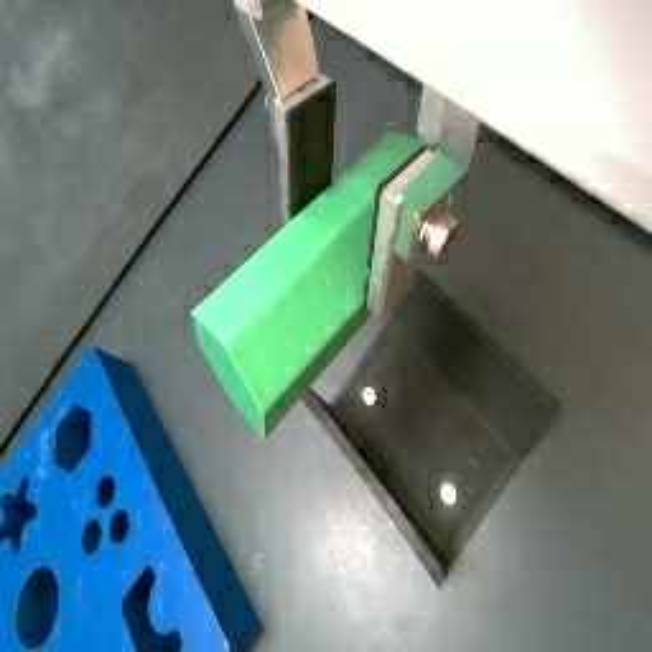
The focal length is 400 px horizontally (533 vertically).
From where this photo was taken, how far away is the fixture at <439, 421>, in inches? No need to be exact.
11
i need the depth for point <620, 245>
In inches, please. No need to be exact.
11
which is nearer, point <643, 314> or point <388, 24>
point <388, 24>
